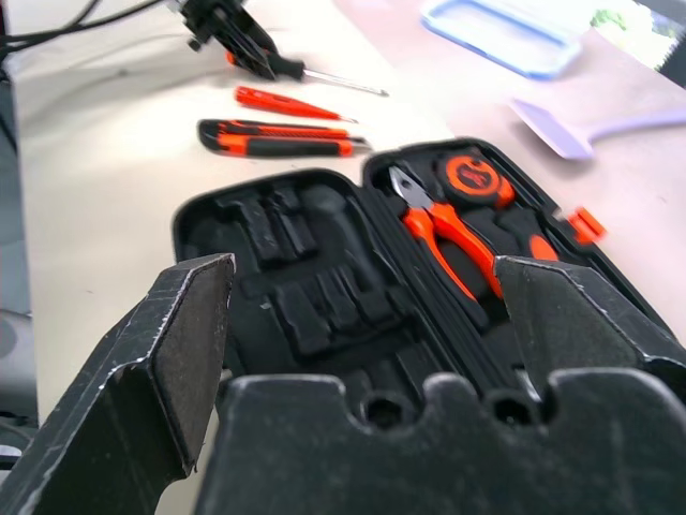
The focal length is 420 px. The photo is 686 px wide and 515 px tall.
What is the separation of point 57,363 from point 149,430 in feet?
0.771

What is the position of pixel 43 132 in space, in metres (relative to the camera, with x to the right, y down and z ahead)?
(-0.252, -0.106, 0.360)

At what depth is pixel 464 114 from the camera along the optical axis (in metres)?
0.441

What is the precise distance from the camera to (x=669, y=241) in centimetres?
34.8

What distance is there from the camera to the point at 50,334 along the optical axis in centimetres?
25.7

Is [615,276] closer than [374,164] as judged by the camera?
Yes

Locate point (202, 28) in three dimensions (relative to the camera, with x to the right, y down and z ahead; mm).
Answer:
(-131, -220, 407)

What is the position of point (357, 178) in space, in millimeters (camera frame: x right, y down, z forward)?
(17, -67, 369)

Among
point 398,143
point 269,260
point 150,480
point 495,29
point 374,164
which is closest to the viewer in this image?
point 150,480

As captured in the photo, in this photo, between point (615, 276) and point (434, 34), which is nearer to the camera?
point (615, 276)

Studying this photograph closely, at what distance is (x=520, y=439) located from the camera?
0.144 feet

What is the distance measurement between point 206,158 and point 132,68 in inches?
6.32

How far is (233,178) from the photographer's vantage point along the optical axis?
1.163 ft

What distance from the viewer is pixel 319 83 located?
0.454 m

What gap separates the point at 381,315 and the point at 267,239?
0.094m

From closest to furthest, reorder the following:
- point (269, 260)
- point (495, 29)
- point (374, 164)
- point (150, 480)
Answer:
point (150, 480) → point (269, 260) → point (374, 164) → point (495, 29)

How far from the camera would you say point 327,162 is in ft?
1.243

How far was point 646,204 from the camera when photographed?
1.234 feet

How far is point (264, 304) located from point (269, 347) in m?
0.031

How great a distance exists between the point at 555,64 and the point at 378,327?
43.4cm

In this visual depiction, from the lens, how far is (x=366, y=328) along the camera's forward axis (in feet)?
0.871

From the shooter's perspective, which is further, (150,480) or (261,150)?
(261,150)

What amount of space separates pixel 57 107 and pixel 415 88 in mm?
353
